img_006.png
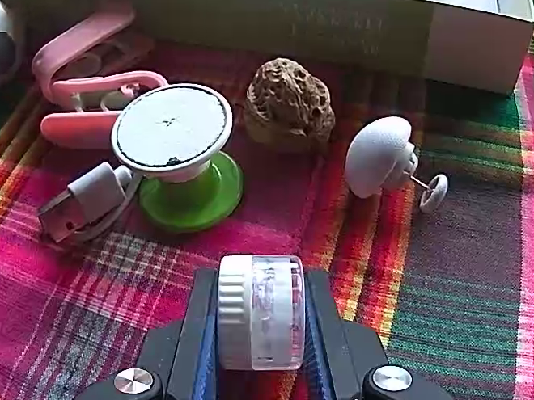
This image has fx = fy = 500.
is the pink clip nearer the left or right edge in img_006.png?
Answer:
Left
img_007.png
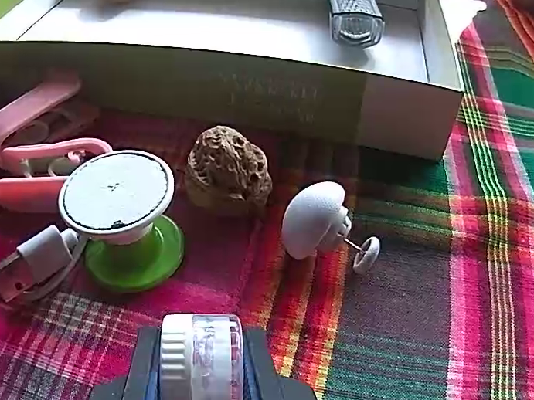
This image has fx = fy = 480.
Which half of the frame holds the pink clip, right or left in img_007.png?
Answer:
Left
